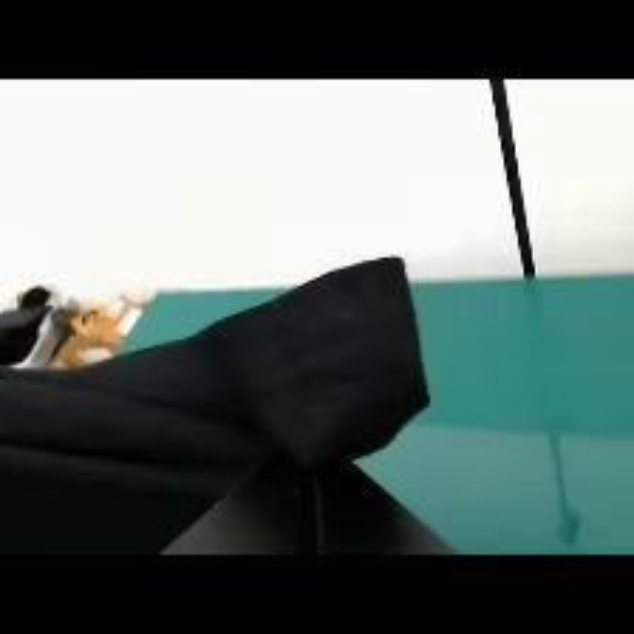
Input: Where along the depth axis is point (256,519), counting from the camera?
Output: 118 mm.
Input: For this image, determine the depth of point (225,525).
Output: 116 mm.
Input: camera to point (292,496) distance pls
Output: 131 mm.
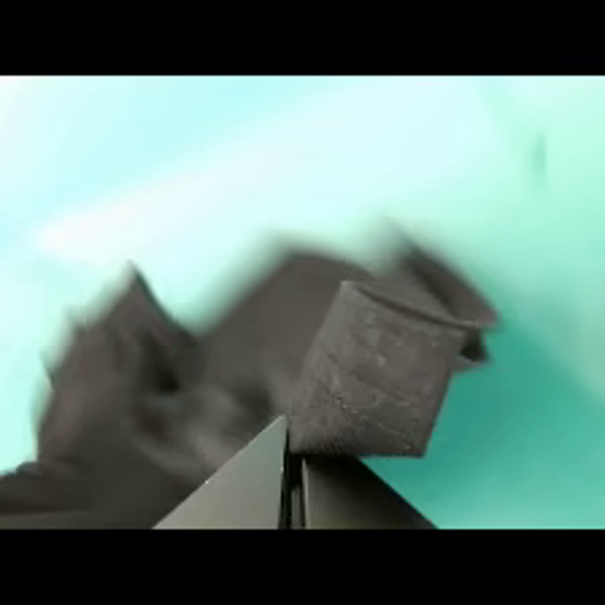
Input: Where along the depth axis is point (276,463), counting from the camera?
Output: 138 mm.
